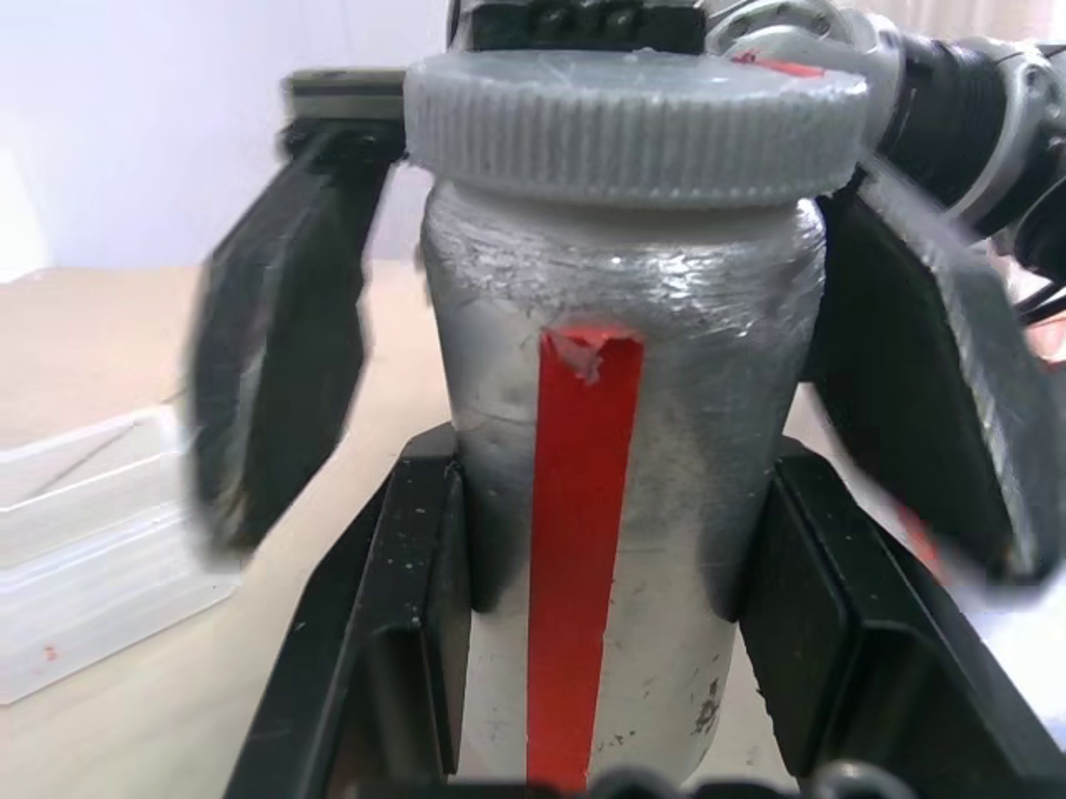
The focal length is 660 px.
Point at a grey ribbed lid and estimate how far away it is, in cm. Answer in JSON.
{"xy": [643, 127], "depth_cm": 5.3}
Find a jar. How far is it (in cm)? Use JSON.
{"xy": [618, 501], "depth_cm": 6.6}
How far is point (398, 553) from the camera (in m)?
0.064
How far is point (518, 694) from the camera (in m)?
0.088
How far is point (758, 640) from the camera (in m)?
0.079
